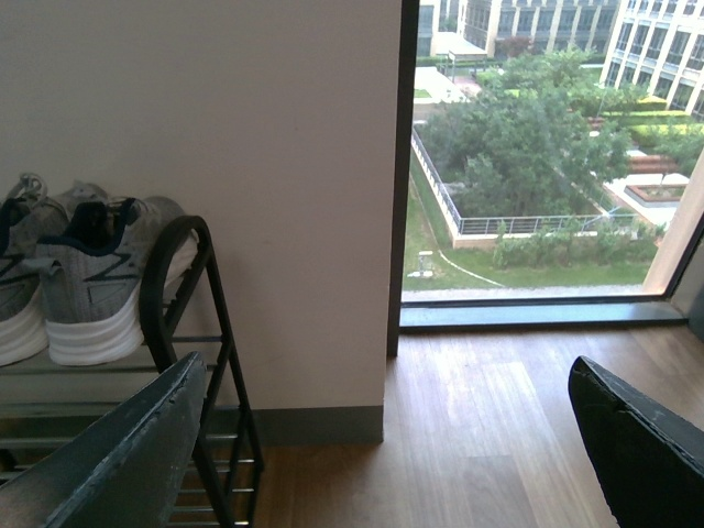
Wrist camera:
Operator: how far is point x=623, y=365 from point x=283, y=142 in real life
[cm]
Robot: 98.1
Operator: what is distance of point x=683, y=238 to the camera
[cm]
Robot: 106.7
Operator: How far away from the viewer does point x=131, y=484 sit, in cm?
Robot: 7.1
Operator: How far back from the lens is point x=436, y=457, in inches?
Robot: 33.9
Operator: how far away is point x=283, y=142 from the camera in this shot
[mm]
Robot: 528
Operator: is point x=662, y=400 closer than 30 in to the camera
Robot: no
